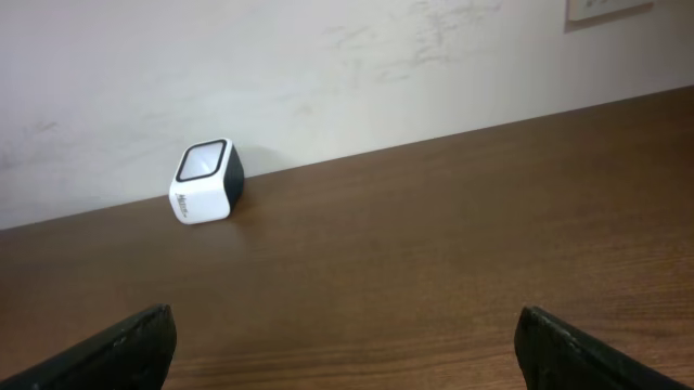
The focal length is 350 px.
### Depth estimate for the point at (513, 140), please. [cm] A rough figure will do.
53 cm.

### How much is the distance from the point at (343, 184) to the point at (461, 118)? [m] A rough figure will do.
0.24 m.

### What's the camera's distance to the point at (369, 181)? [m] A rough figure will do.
0.53 m.

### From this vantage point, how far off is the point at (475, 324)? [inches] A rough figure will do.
11 in.

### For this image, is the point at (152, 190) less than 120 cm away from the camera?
Yes.

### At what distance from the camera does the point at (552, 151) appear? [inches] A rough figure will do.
19 in.

